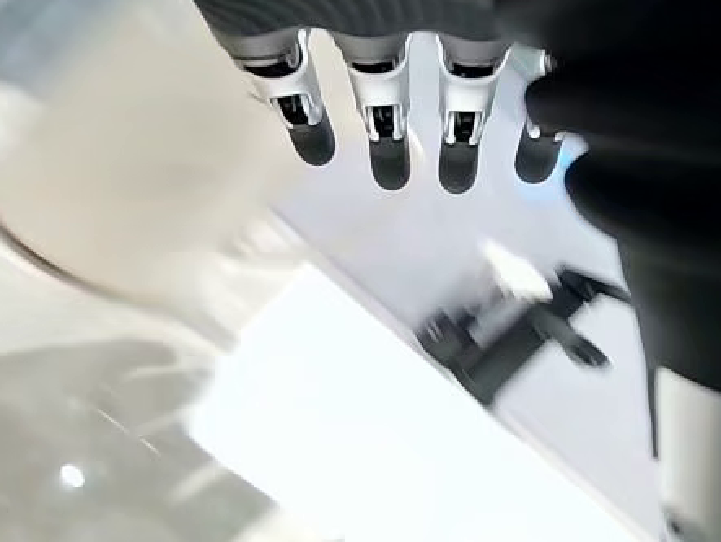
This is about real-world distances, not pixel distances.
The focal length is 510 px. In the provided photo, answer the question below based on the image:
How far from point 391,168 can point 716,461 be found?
14.7 cm

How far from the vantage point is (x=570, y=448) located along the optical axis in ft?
1.99

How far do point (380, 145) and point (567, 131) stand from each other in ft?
0.39

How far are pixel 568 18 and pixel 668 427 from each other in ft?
0.19

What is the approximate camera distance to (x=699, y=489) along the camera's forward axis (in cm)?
7.1

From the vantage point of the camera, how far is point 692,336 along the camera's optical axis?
55 millimetres

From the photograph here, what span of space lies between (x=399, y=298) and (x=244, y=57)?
1.618 ft

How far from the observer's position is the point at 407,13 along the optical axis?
71 mm

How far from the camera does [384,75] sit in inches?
5.03

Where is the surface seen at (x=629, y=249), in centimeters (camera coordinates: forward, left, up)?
(5.8, -3.3, 0.3)

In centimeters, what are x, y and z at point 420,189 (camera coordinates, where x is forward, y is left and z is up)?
(56.5, -6.8, 9.1)

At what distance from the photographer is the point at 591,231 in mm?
573

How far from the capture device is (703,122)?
4.3 centimetres

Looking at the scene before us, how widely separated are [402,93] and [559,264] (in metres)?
0.48

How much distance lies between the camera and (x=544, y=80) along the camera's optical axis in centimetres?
6.2

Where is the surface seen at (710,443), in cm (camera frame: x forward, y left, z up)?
(6.3, -4.6, -2.3)

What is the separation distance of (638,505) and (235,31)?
739 millimetres

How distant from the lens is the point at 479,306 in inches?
22.14
